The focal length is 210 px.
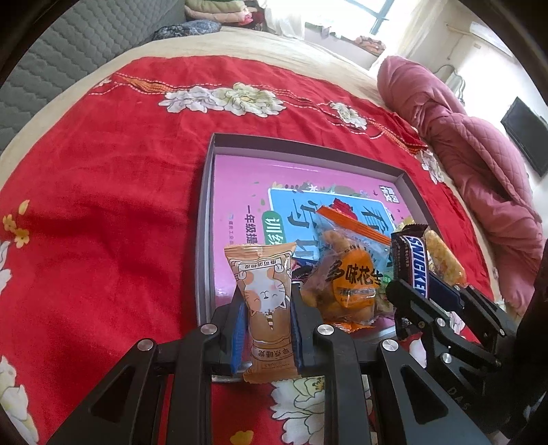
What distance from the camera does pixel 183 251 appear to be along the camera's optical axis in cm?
15.6

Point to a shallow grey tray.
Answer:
[205, 219]

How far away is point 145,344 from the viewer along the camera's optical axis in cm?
6.4

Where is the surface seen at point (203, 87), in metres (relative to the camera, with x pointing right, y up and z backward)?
(-0.119, 0.266, -0.301)

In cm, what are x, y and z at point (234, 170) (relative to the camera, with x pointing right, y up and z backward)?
(-3.8, 6.9, -22.0)

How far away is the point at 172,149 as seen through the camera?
0.204m

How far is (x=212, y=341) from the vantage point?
0.241 feet

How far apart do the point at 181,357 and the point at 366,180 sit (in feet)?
1.009

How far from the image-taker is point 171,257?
0.495ft

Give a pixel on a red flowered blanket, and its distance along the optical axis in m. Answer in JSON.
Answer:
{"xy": [103, 192], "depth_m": 0.138}

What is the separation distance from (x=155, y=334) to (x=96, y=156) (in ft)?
0.671

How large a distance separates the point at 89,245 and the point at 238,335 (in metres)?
0.157

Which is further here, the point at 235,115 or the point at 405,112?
the point at 405,112

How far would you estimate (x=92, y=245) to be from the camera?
136 mm

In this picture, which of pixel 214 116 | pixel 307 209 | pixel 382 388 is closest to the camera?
pixel 382 388

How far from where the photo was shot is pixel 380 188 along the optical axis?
28.5 centimetres

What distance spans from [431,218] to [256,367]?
0.303 m

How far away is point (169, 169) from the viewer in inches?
7.42

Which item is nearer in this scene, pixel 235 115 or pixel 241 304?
pixel 241 304
